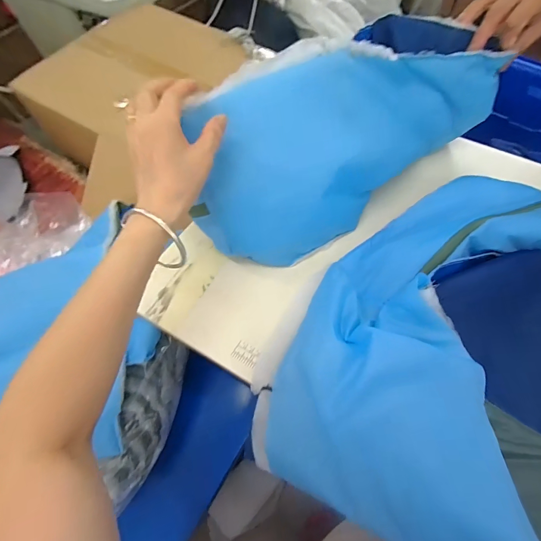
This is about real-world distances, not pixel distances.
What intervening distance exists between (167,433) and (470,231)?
0.55m

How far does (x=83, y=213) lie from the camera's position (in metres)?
0.69

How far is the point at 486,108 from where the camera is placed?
1.551 feet

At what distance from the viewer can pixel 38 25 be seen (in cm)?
112.7

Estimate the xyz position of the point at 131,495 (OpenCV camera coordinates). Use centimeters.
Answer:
(-20.7, 34.3, 49.5)

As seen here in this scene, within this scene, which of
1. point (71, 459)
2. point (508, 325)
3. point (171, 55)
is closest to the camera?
point (71, 459)

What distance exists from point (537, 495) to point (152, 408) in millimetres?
501

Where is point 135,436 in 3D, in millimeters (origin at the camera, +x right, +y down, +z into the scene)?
(-200, 255, 500)

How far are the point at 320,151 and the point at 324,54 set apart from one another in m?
0.10

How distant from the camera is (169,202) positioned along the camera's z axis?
31.8cm

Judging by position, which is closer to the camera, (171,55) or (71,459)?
(71,459)

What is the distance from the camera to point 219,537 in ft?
2.70

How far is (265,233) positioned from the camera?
41.8cm

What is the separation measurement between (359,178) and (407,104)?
114 millimetres

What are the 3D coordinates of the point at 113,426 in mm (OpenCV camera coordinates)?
(-221, 226, 479)

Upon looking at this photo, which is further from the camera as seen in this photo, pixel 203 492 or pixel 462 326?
pixel 203 492

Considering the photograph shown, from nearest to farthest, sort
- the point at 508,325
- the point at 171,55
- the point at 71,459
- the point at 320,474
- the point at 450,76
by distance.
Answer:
the point at 71,459
the point at 320,474
the point at 508,325
the point at 450,76
the point at 171,55

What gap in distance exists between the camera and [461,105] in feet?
1.51

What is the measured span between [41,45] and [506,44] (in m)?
1.32

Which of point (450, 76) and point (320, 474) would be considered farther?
point (450, 76)

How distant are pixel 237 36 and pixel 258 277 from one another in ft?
1.98

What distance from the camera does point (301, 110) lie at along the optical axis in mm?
373

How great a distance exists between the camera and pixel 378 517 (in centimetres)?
26.5
